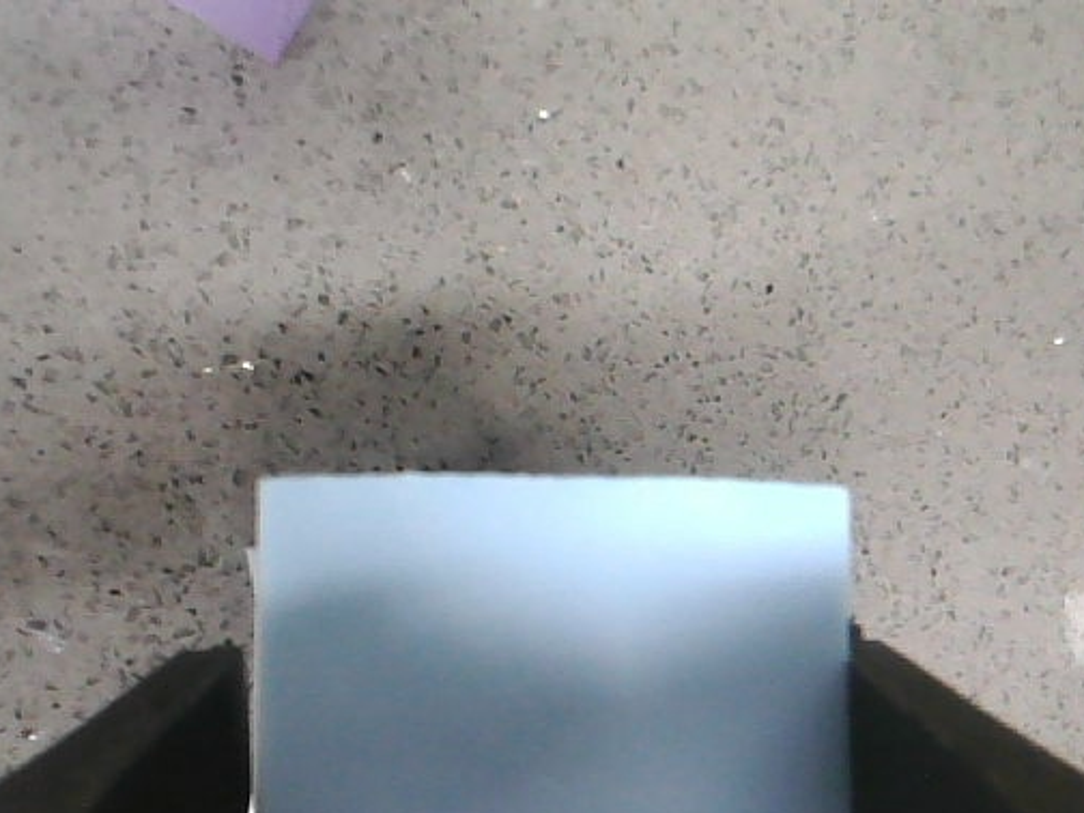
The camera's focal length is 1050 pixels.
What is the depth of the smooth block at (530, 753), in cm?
10.1
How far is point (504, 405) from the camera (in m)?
0.227
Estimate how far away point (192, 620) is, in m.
0.205
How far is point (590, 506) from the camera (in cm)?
10.3
